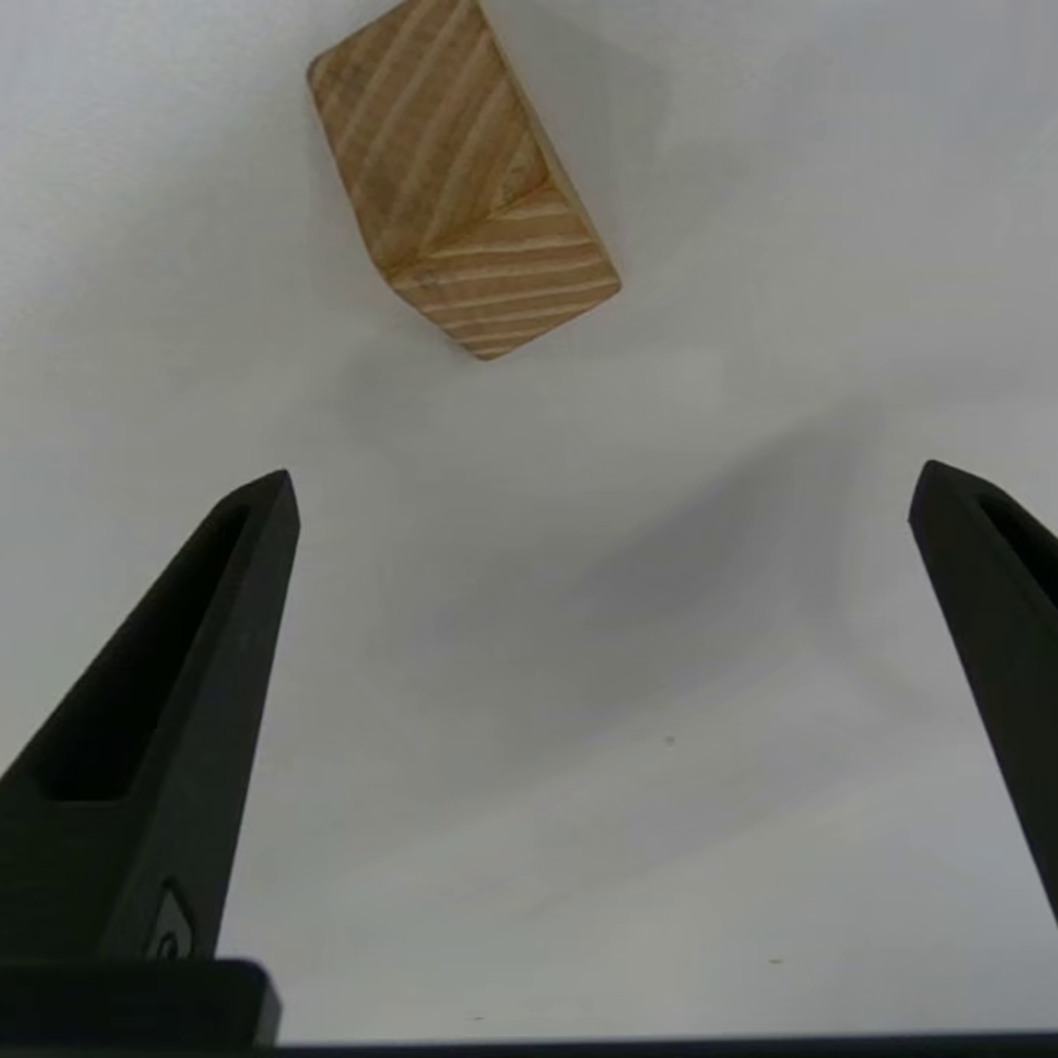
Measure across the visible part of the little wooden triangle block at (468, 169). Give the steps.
Actual size ≈ 2.6 cm
Opposite edges: (357, 227), (544, 131)
Size in pixels = √((544 − 357)² + (227 − 131)²) = 210 px
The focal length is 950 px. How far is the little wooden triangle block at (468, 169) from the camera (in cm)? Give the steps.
Distance = focal length × actual size ÷ size in pixels = 950 × 2.6 ÷ 210 = 11.8 cm
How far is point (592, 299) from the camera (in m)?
0.141
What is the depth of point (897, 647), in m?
0.182
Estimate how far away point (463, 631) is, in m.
0.178
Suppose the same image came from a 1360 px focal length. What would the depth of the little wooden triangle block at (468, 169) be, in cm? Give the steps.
Distance = focal length × actual size ÷ size in pixels = 1360 × 2.6 ÷ 210 = 16.8 cm
